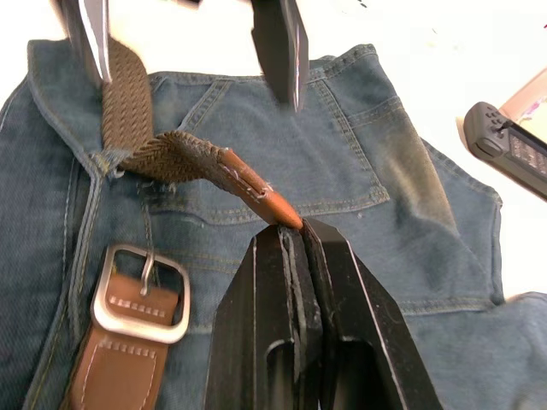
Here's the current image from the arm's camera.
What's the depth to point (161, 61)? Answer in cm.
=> 29.3cm.
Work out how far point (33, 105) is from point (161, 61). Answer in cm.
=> 12.8cm.
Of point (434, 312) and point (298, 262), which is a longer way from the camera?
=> Point (434, 312).
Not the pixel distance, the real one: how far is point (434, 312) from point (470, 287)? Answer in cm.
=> 4.6cm.
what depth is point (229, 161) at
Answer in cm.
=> 9.2cm.
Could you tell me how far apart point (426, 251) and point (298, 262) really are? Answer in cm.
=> 23.3cm.
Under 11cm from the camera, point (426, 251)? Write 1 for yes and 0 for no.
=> 0
